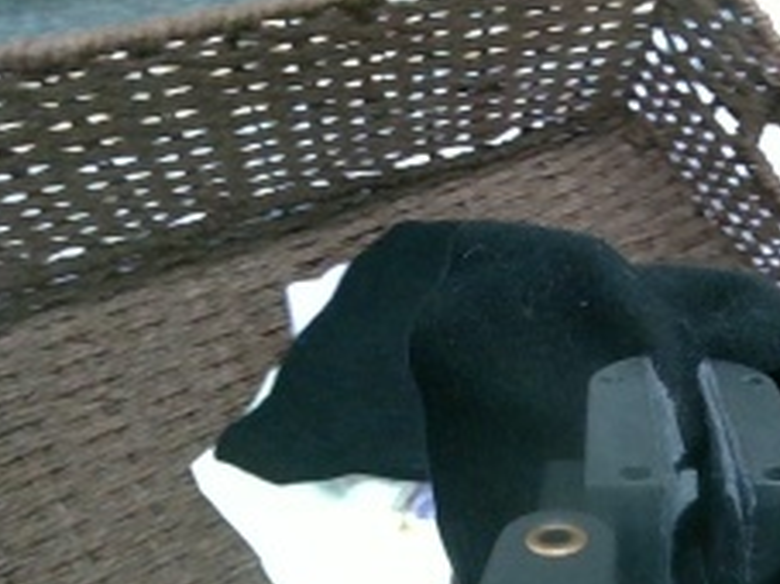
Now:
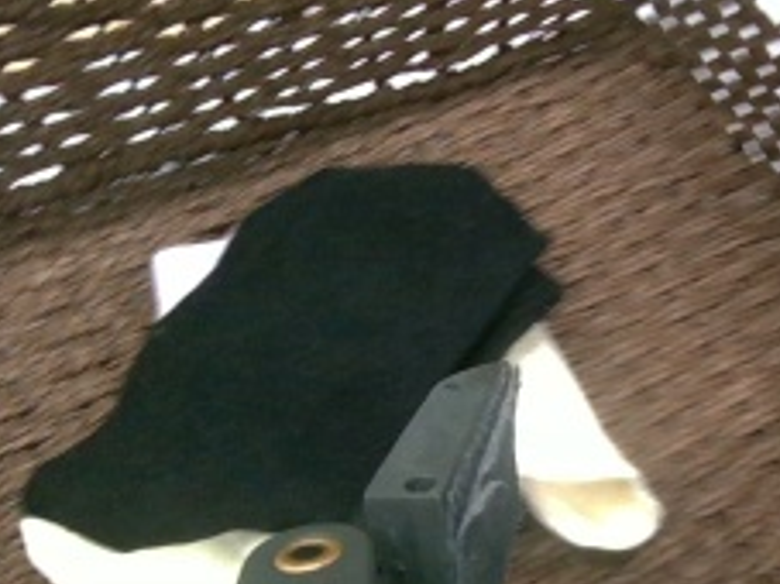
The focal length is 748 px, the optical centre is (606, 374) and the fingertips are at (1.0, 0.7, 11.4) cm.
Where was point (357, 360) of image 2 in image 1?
[439, 363]
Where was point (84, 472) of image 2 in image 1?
[256, 433]
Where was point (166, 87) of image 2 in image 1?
[287, 160]
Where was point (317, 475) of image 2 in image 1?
[411, 441]
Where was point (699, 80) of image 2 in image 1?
[672, 160]
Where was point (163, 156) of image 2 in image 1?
[273, 205]
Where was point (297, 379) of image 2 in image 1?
[394, 376]
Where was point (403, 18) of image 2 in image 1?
[457, 112]
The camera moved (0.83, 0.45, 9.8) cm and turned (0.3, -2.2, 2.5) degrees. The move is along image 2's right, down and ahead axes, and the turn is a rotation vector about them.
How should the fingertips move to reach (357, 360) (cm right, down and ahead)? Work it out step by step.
In image 1: (439, 363)
Lens distortion: small
Without the rotation = (439, 363) rotated by (-0.3, 2.2, -2.5) degrees = (469, 374)
Disparity in x = 469 − 357 = 112 px
Pixels from centre = 469 − 606 = -137 px
Depth = (focal length × move right − pixels from centre × move ahead) / disparity = (748 × 0.83 − (-137) × 9.8) / 112 = (620.84 − (-1342.6)) / 112 = 1963.44 / 112 = 17.5 cm
Right of the camera = (x − centre x) × depth / focal length = (357 − 606) × 17.5 / 748 = -5.8 cm
Down from the camera = (y − centre y) × depth / focal length = (360 − 374) × 17.5 / 748 = -0.3 cm
Offset = (right, down, depth) − fingertips = (-5.8, -0.3, 17.5) − (1.0, 0.7, 11.4) = (-6.8, -1.0, 6.1) cm
If I closed now, would that point be between the fingertips? no
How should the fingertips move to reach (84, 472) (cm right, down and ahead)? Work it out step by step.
In image 1: (256, 433)
Lens distortion: small
Without the rotation = (256, 433) rotated by (-0.3, 2.2, -2.5) degrees = (293, 450)
Disparity in x = 293 − 84 = 209 px
Pixels from centre = 293 − 606 = -313 px
Depth = (focal length × move right − pixels from centre × move ahead) / disparity = (748 × 0.83 − (-313) × 9.8) / 209 = (620.84 − (-3067.4)) / 209 = 3688.24 / 209 = 17.6 cm
Right of the camera = (x − centre x) × depth / focal length = (84 − 606) × 17.6 / 748 = -12.3 cm
Down from the camera = (y − centre y) × depth / focal length = (472 − 374) × 17.6 / 748 = 2.3 cm
Offset = (right, down, depth) − fingertips = (-12.3, 2.3, 17.6) − (1.0, 0.7, 11.4) = (-13.3, 1.6, 6.2) cm
If I closed now, would that point be between the fingertips? no
